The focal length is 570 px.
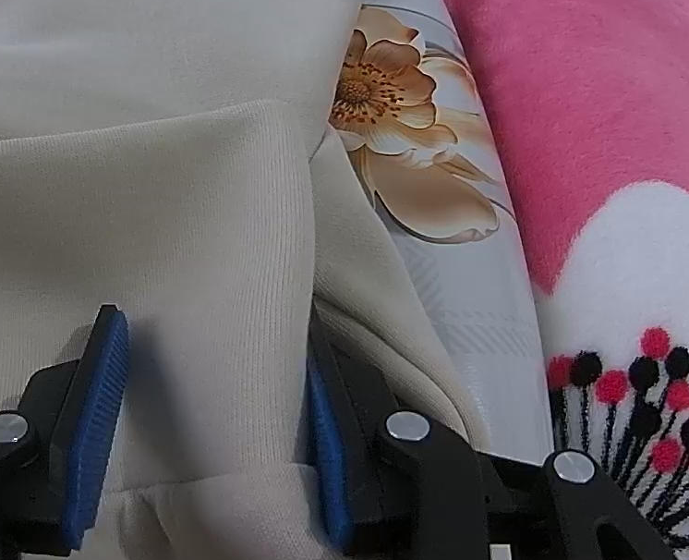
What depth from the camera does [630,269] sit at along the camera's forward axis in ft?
0.583

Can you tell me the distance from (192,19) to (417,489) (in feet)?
0.509

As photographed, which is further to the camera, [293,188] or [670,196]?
[670,196]

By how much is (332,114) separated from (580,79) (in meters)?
0.122

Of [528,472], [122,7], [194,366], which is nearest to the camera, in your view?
[528,472]

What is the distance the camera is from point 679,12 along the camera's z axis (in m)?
0.348

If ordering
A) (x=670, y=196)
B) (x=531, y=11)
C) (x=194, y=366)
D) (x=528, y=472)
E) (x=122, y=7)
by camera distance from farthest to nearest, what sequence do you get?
1. (x=531, y=11)
2. (x=670, y=196)
3. (x=122, y=7)
4. (x=194, y=366)
5. (x=528, y=472)

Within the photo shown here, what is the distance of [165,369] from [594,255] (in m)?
0.144

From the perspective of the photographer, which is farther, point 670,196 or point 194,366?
point 670,196

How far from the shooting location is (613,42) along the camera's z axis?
0.246 m

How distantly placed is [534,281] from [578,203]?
0.033 meters

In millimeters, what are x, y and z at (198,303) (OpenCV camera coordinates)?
(-30, 5, 117)

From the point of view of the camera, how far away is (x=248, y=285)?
113 mm

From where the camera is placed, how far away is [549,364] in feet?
0.574

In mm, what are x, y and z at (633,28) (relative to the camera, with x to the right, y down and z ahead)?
(170, -127, 269)

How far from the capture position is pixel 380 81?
7.68 inches

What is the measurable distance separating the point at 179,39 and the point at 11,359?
10.9 centimetres

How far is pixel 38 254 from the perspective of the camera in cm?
11.6

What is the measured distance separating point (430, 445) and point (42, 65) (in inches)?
5.47

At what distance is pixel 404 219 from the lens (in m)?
0.166

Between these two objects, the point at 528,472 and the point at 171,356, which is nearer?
the point at 528,472

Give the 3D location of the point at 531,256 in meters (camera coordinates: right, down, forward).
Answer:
(0.067, -0.006, 0.195)

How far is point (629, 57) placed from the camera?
9.58 inches
